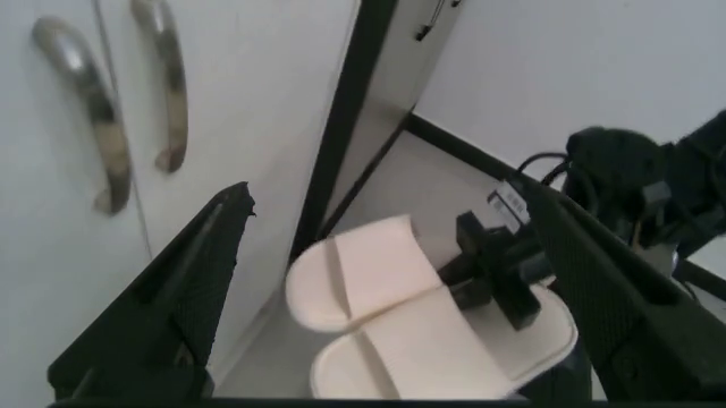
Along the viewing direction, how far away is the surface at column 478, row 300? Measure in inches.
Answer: Close to 12.2 in.
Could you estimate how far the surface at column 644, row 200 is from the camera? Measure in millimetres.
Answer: Approximately 230 mm.
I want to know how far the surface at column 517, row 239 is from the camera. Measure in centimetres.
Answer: Close to 29.4 cm.
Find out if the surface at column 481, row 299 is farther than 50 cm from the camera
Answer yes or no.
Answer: No.
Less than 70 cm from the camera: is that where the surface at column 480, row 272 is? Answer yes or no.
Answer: Yes.
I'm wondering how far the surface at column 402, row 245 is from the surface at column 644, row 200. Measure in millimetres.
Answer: Around 183 mm, point to point.
